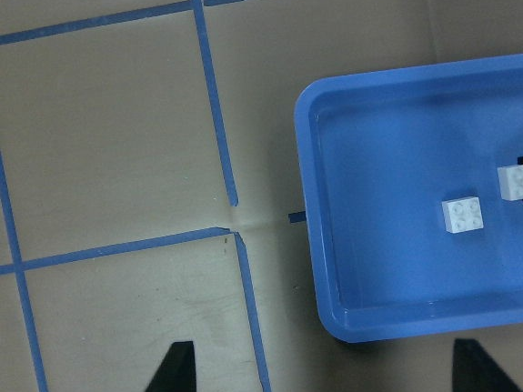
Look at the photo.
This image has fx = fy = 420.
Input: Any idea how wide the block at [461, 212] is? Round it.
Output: around 4 cm
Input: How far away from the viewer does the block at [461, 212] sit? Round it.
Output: around 43 cm
